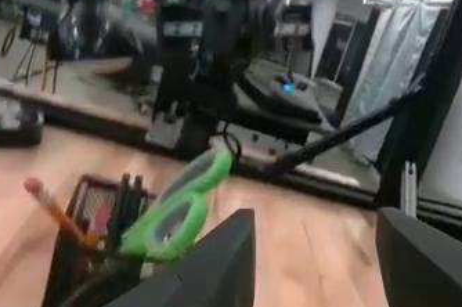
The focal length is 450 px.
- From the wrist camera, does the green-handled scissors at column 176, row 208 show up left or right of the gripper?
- Left
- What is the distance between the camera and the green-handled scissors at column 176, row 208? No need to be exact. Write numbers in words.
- Twenty-five centimetres
